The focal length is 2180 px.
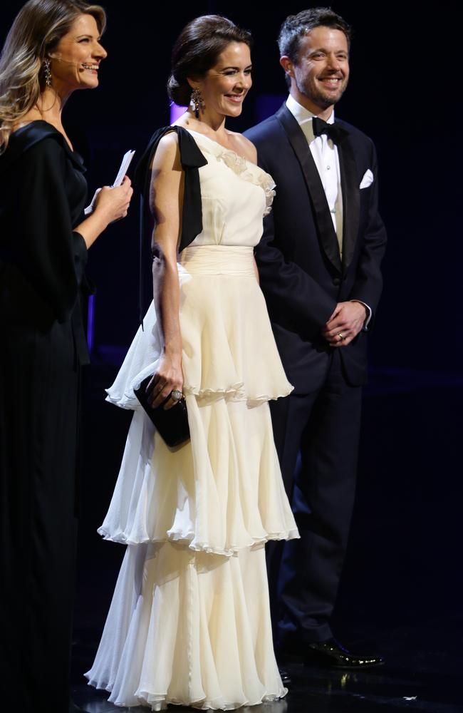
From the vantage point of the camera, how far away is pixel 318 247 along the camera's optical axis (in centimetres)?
691

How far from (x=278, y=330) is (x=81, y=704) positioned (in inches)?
60.6

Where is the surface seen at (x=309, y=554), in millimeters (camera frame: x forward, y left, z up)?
(7012, -251, -635)

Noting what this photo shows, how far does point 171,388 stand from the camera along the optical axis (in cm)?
575

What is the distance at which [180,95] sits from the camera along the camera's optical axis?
6199 millimetres

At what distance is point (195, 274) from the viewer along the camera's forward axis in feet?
19.7

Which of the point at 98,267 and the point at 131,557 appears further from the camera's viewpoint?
the point at 98,267

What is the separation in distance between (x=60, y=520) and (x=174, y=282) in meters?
0.93

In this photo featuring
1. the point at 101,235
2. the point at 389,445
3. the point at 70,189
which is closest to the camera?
the point at 70,189

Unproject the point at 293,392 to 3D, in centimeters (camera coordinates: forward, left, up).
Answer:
(678, -19, -11)

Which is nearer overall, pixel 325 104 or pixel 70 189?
pixel 70 189

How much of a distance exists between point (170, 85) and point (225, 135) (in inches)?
9.0

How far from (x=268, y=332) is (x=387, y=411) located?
1002 centimetres

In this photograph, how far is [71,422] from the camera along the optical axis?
204 inches

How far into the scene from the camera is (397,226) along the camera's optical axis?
19.4 metres

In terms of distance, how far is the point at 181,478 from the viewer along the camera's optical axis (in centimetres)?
592

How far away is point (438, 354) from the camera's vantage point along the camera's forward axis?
65.1ft

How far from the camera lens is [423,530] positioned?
393 inches

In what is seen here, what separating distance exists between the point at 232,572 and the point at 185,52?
1.45 metres

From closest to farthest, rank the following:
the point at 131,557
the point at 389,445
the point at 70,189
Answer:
the point at 70,189, the point at 131,557, the point at 389,445

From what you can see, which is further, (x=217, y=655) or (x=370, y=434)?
(x=370, y=434)

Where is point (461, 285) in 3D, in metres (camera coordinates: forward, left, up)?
(19.47, -2.06, 0.63)

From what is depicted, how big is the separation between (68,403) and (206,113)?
4.34ft
